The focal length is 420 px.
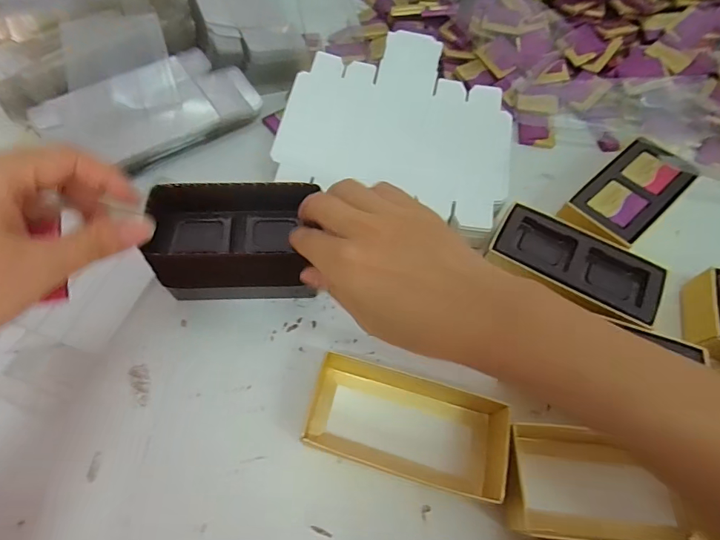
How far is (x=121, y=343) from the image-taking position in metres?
0.28

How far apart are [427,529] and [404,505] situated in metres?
0.02

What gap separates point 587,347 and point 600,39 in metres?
0.41

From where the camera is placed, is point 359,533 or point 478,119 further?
point 478,119

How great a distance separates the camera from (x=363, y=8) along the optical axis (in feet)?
1.68

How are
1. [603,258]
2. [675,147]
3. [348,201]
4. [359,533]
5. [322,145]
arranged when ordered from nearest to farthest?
[348,201] → [359,533] → [603,258] → [322,145] → [675,147]

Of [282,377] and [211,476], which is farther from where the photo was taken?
[282,377]

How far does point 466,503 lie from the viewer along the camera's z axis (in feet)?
0.86

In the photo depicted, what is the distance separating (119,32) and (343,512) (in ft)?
1.45

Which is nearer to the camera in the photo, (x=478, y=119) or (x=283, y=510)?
(x=283, y=510)

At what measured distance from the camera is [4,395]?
0.26 metres

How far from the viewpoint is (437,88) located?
0.40m

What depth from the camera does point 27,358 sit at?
10.63 inches

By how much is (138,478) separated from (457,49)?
47.6cm

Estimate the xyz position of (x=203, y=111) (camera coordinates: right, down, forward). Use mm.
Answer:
(-140, -141, 365)

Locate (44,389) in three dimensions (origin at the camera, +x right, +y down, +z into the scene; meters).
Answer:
(-0.211, 0.080, 0.263)

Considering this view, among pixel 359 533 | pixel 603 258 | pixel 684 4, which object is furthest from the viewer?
pixel 684 4

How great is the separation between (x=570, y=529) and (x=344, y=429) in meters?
0.17

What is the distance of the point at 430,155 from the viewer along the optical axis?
0.37 meters

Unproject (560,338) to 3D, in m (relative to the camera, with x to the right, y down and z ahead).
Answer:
(0.084, 0.029, 0.188)

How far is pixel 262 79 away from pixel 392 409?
32.1 centimetres

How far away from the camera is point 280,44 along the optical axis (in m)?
0.41

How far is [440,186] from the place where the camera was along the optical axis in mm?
353
